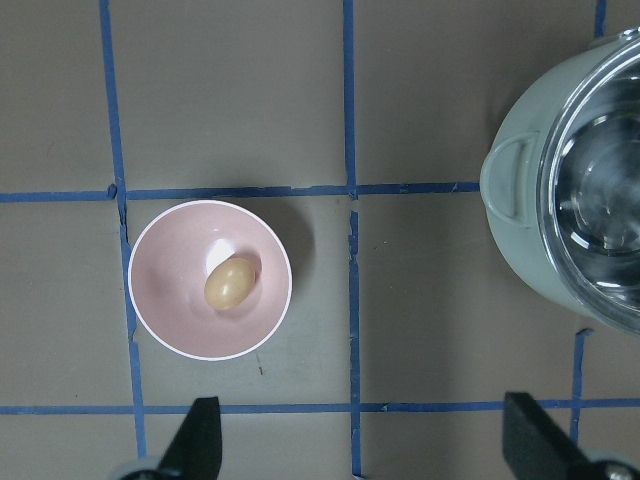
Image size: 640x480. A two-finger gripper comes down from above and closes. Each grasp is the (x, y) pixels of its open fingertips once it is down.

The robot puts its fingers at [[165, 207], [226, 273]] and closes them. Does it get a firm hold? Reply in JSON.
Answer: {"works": true}

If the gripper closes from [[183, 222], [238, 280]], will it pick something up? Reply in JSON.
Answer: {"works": false, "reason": "too_narrow"}

